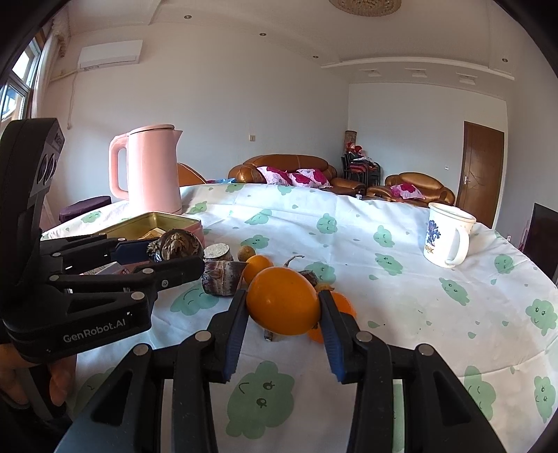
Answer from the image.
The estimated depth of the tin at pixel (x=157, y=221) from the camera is 15 in.
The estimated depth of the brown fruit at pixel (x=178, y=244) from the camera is 6 in.
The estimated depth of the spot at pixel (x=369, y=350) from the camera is 3 in.
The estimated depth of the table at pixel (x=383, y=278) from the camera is 10 in.
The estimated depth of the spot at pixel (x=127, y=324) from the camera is 3 in.
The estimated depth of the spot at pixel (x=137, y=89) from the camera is 62 in.
